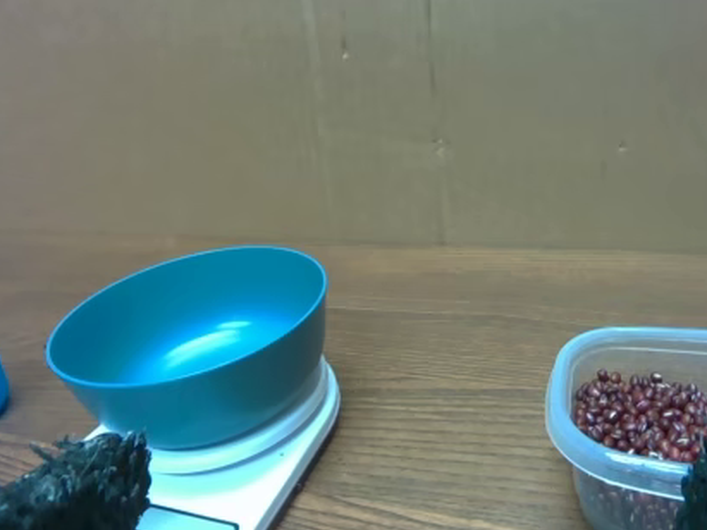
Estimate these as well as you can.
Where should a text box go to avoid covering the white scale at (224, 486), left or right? right
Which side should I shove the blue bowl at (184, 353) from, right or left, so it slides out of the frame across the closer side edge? right
